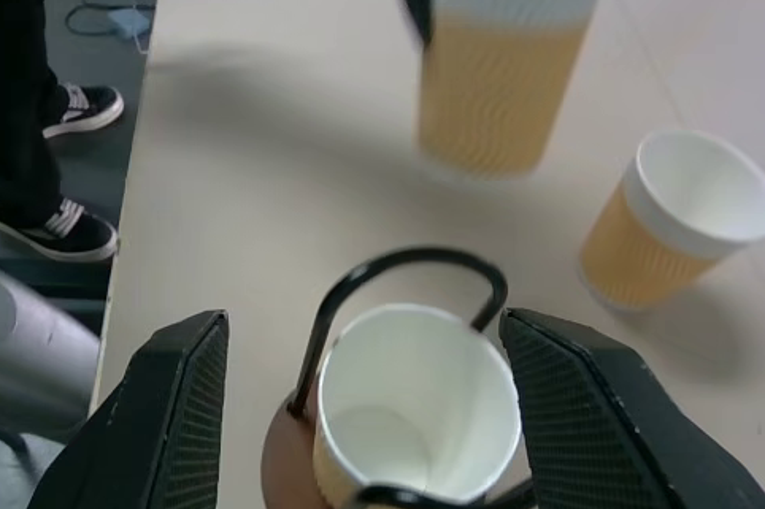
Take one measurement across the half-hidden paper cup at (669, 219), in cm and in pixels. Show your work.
True size ≈ 6.7 cm
Opposite edges: (633, 160), (702, 272)
Size in pixels = √((702 - 633)² + (272 - 160)²) = 132 px
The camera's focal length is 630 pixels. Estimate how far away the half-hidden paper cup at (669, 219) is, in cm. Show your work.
Distance from the camera = focal length × true size / size in pixels = 630 × 6.7 / 132 = 32.0 cm
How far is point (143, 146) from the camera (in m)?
0.396
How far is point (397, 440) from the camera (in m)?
0.298
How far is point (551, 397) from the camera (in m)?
0.084
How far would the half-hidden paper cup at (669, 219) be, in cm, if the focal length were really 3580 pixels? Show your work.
Distance from the camera = focal length × true size / size in pixels = 3580 × 6.7 / 132 = 181.7 cm
